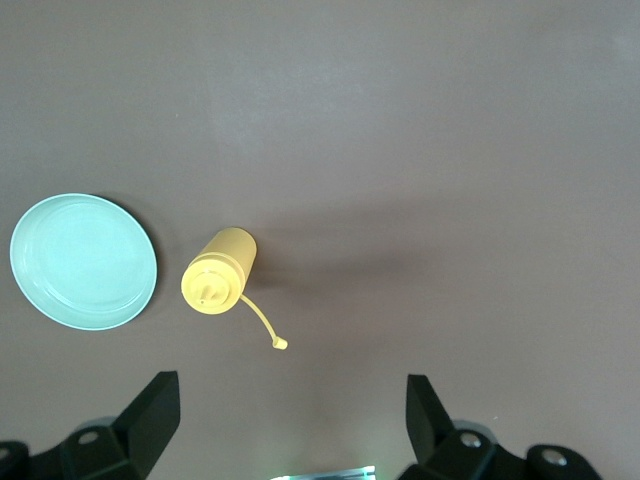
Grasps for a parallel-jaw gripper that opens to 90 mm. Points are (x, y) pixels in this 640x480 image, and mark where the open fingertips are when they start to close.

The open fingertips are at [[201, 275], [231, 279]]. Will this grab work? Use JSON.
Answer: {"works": false, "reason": "too_narrow"}

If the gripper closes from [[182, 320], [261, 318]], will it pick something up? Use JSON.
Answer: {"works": false, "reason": "misses"}

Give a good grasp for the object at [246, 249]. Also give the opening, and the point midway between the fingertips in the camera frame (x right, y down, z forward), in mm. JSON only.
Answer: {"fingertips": [[182, 257], [248, 299]], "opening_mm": 84, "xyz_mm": [-116, 41, 421]}

